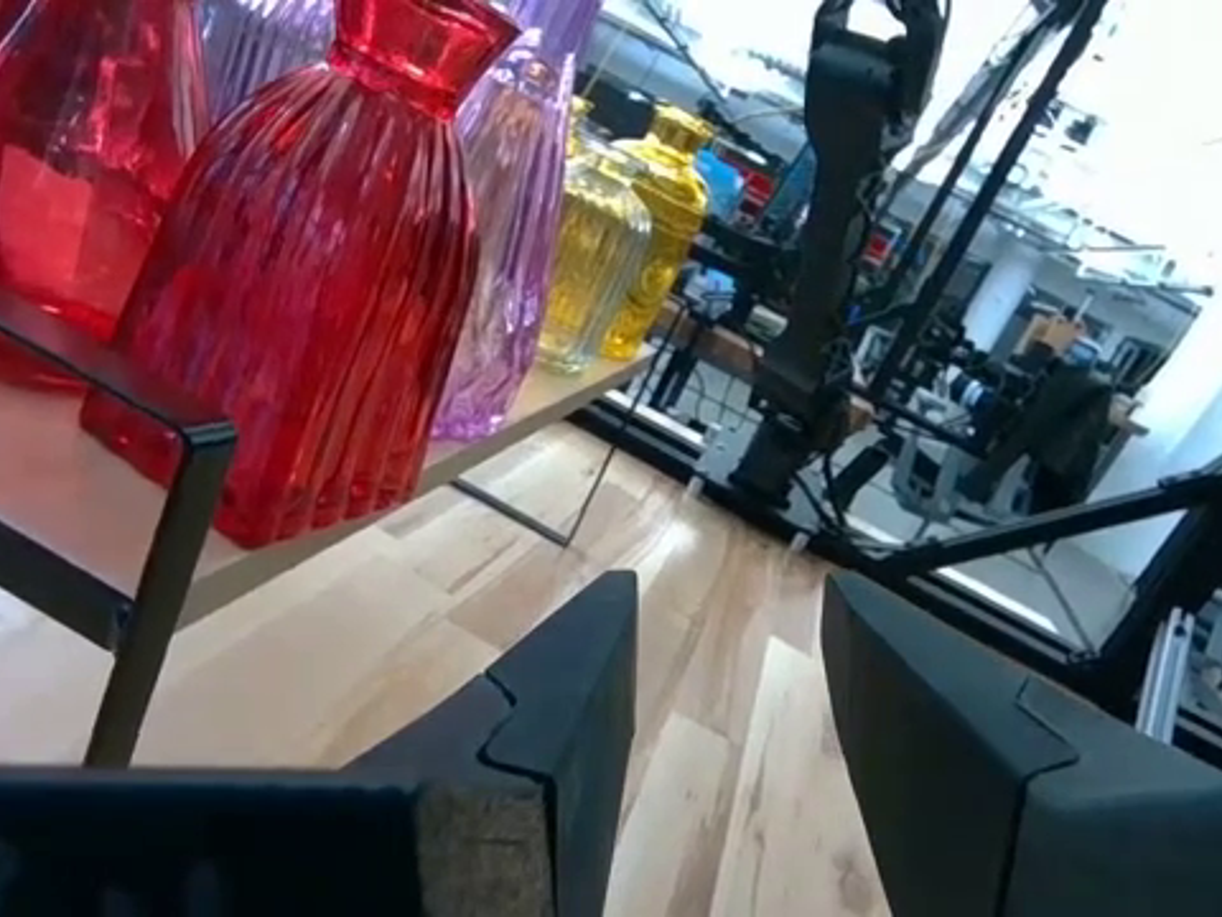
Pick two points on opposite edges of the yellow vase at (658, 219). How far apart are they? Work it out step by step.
Physical span ≈ 10.6 cm
Opposite edges: (650, 325), (667, 109)
Span in the image = √((667 - 650)² + (325 - 109)²) = 217 px
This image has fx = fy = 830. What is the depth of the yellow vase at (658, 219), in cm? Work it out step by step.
Depth = focal length × physical span / span in the image = 830 × 10.6 / 217 = 40.5 cm
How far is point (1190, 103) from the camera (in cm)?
405.1
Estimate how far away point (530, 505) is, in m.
0.586
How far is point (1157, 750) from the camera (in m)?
0.062
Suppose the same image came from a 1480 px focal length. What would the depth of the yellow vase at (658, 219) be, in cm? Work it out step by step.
Depth = focal length × physical span / span in the image = 1480 × 10.6 / 217 = 72.3 cm
